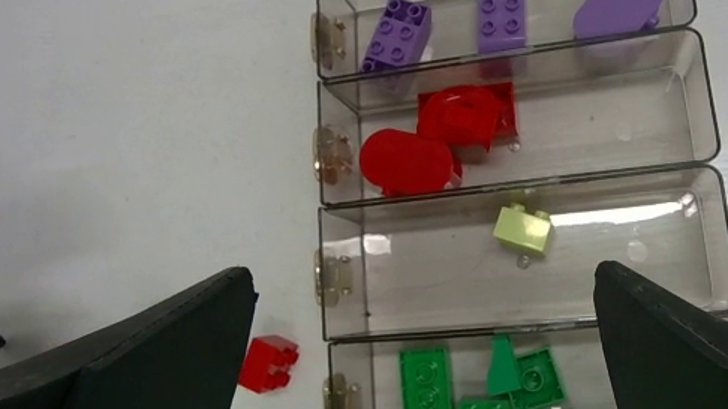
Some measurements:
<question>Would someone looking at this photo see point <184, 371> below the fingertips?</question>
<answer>Yep.</answer>
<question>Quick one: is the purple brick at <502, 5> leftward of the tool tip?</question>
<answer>Nope.</answer>
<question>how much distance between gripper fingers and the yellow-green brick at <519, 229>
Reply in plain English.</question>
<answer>21.2 centimeters in a straight line.</answer>
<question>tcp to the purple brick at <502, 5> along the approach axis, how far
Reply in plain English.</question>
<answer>27.4 centimeters ahead.</answer>
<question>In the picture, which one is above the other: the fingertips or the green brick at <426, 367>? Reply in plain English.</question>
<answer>The fingertips appear above the green brick at <426, 367> in the picture.</answer>
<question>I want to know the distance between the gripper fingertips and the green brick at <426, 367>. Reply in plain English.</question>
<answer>Roughly 24.4 centimeters.</answer>
